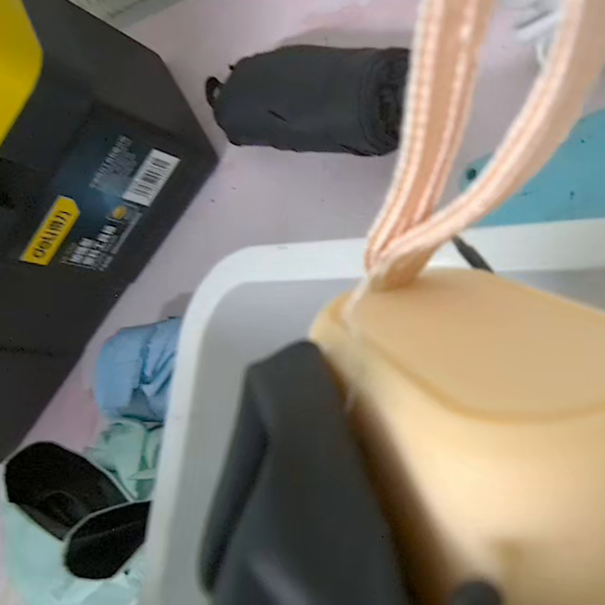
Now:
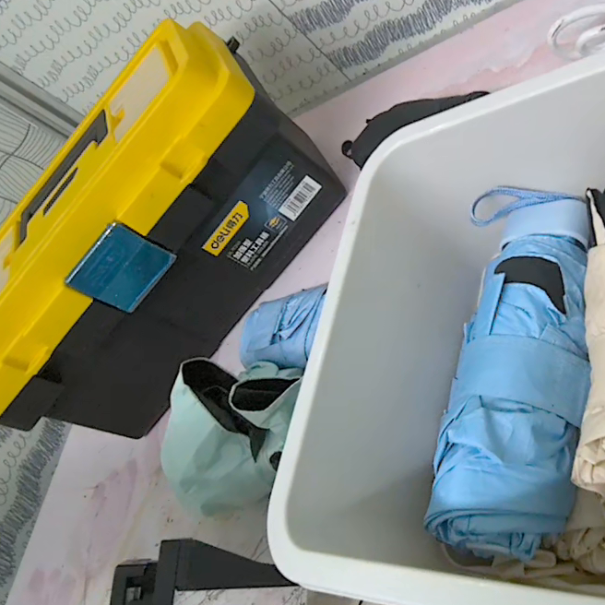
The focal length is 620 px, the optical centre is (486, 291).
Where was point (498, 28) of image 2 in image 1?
out of view
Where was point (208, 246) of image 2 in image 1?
[30, 256]
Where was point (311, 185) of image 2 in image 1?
[163, 160]
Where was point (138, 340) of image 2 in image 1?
out of view
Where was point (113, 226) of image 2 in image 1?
out of view
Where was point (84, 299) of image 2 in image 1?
out of view
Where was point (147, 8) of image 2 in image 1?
out of view
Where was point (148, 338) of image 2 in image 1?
out of view
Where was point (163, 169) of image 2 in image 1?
out of view
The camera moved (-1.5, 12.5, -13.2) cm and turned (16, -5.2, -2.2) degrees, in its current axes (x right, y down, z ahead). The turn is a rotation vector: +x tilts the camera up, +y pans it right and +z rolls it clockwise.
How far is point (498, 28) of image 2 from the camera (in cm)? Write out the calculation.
Match in image 1: out of view, so can't triangulate
Depth ≈ 59.1 cm
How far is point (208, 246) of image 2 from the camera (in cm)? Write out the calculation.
Match in image 1: (30, 256)
Lens distortion: small
Without the rotation = (30, 256) rotated by (-16, 5.2, 2.2) degrees = (102, 412)
Parallax in y = 412 - 246 = 166 px
Pixels from centre = 412 - 291 = 121 px
Depth = (focal length × move down - pixels from centre × move ahead) / parallax = (620 × 12.5 - 121 × (-13.2)) / 166 = (7750 - (-1597.2)) / 166 = 9347.2 / 166 = 56.3 cm
